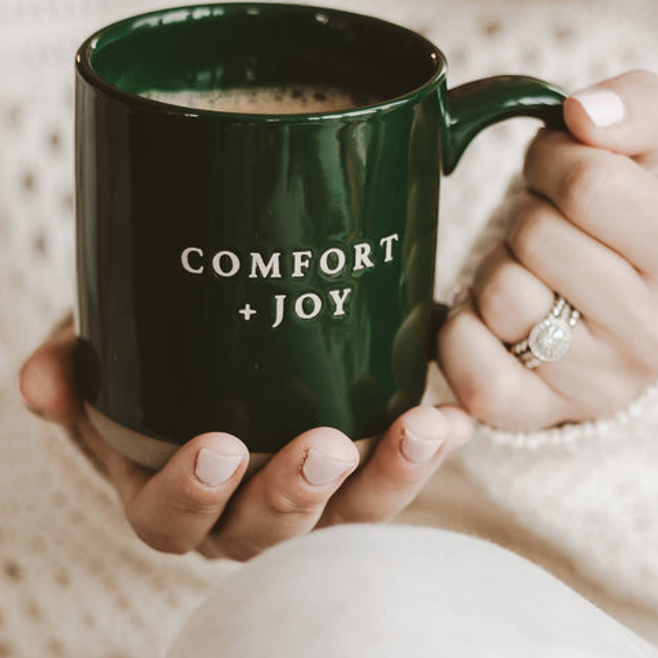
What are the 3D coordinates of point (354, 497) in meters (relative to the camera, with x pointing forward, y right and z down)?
(0.43, 0.01, 0.05)

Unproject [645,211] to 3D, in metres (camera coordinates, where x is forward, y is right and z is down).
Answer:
(0.41, 0.10, -0.04)

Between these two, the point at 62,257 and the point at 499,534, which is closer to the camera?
the point at 499,534

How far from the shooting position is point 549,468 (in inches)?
19.8

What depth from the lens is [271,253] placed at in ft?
1.13

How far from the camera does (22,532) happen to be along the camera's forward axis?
0.55m

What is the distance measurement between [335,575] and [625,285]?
0.16m

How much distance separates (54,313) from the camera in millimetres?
679

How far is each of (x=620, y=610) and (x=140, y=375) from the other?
0.20 metres

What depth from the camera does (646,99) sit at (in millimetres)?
414

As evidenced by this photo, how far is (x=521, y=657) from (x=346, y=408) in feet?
0.33

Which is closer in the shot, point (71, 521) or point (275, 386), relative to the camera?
point (275, 386)

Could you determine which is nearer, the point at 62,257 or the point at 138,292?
the point at 138,292

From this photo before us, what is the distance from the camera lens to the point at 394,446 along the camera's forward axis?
40 centimetres

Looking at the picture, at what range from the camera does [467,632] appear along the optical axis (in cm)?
31

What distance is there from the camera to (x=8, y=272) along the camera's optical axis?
2.28 feet

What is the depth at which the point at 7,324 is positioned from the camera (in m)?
0.72

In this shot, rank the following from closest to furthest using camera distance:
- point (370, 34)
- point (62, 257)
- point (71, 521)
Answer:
point (370, 34), point (71, 521), point (62, 257)

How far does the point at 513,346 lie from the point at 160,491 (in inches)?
4.8

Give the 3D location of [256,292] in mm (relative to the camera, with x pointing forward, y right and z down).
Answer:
(350, -20, -10)

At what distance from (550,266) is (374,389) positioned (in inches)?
2.8

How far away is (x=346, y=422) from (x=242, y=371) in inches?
1.6

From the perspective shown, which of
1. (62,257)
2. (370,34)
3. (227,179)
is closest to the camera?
(227,179)
